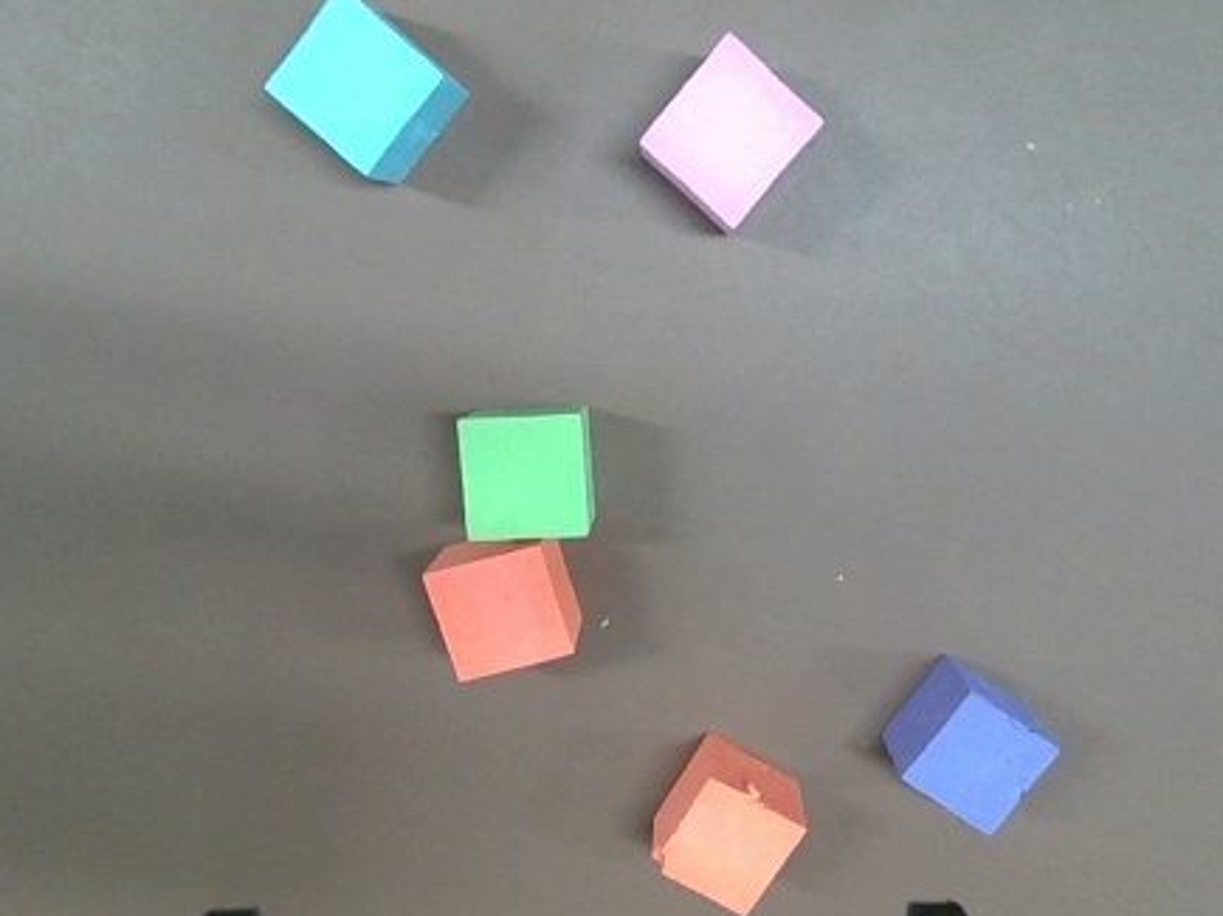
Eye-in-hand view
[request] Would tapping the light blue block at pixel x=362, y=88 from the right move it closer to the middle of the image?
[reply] no
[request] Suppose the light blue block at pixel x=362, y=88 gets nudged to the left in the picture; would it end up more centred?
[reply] no
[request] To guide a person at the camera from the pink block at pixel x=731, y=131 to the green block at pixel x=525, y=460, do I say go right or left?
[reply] left
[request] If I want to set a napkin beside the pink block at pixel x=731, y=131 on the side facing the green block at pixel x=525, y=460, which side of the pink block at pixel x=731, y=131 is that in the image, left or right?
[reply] left
